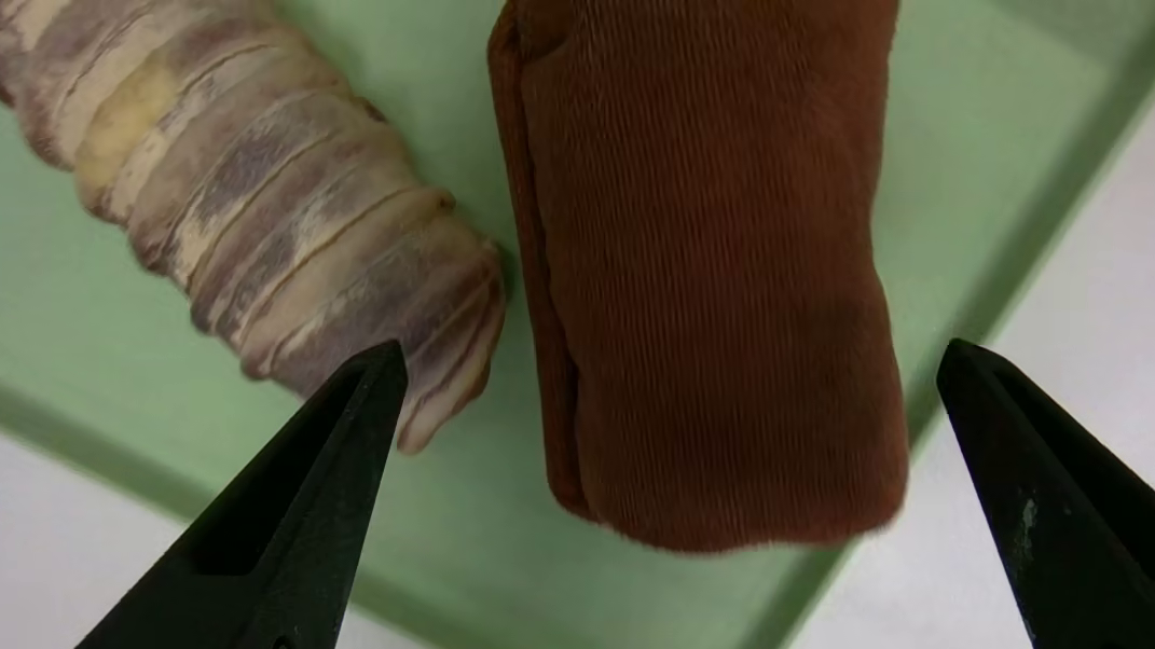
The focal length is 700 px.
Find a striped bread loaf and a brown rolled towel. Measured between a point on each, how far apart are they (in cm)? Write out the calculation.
Striped bread loaf: at (238, 183), depth ~ 14.7 cm
Brown rolled towel: at (711, 268), depth ~ 12.6 cm
Difference in the image plane ~ 9.9 cm
Depth difference = 14.7 - 12.6 = 2.1 cm
Distance = sqrt(difference in the image plane**2 + depth difference**2) = sqrt(9.9**2 + 2.1**2) = 10.1 cm
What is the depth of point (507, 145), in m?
0.150
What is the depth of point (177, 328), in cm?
20.0
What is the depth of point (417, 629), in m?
0.216
